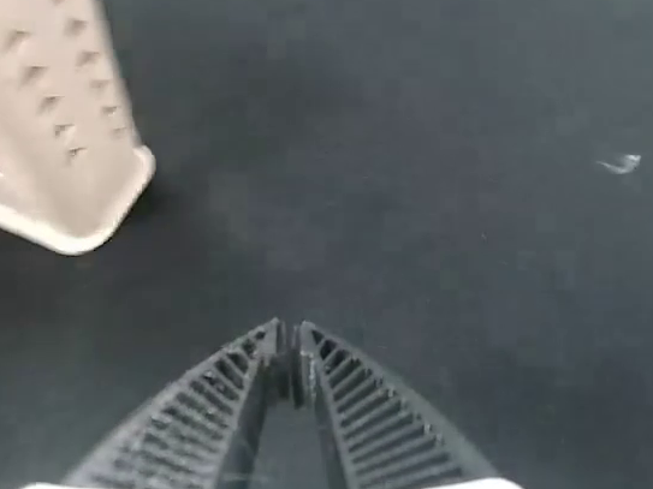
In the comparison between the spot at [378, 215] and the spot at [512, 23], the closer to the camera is the spot at [378, 215].
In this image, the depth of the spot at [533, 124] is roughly 32 centimetres.
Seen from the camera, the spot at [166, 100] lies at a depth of 31 centimetres.
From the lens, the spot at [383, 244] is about 29 centimetres away.
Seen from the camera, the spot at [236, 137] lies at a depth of 31 centimetres.
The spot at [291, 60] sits 33 centimetres from the camera.
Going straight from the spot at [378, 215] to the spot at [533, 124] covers 11 centimetres.
